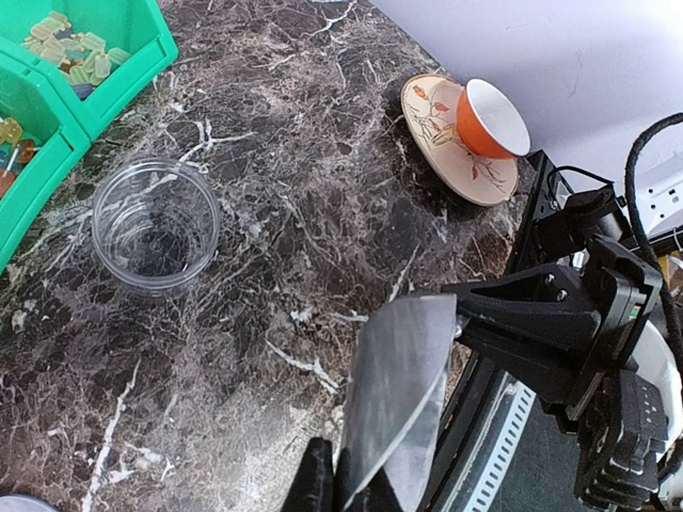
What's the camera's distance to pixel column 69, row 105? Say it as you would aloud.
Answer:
twenty centimetres
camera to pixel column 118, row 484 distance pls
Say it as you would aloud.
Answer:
nineteen centimetres
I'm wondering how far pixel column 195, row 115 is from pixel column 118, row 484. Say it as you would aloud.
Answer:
thirty-one centimetres
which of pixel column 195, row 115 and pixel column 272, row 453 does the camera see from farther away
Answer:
pixel column 195, row 115
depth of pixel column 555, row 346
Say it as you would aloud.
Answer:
fifteen centimetres
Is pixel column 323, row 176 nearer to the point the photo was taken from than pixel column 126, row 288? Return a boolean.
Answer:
false
